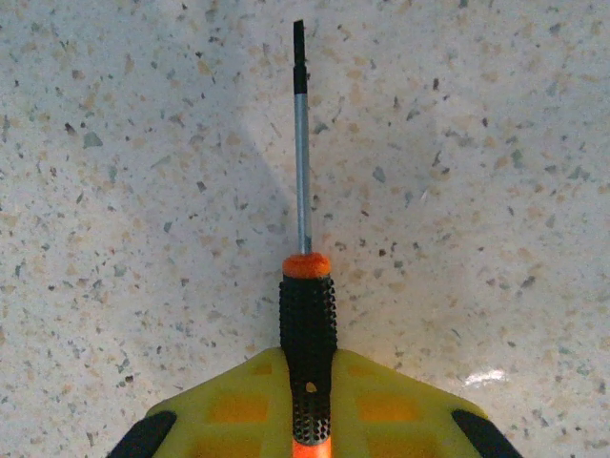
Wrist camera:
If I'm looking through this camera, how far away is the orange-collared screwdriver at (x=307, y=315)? About 8.5 centimeters.
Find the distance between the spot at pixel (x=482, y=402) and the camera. About 9.4 centimeters.
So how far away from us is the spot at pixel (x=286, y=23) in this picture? About 8.3 centimeters.
